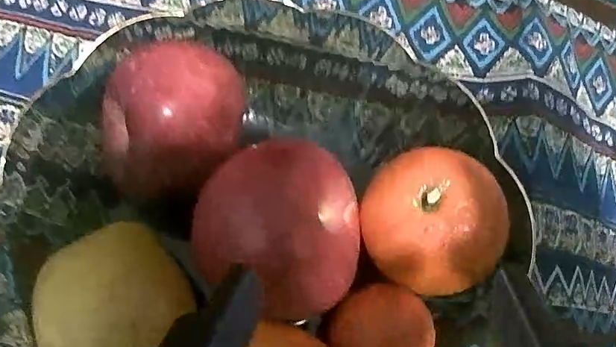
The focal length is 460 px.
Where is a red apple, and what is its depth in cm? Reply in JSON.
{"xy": [278, 210], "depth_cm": 16.1}
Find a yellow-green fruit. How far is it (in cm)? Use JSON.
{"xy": [108, 294], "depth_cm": 13.8}
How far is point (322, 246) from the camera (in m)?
0.168
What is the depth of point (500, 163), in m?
0.209
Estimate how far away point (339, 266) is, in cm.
17.4
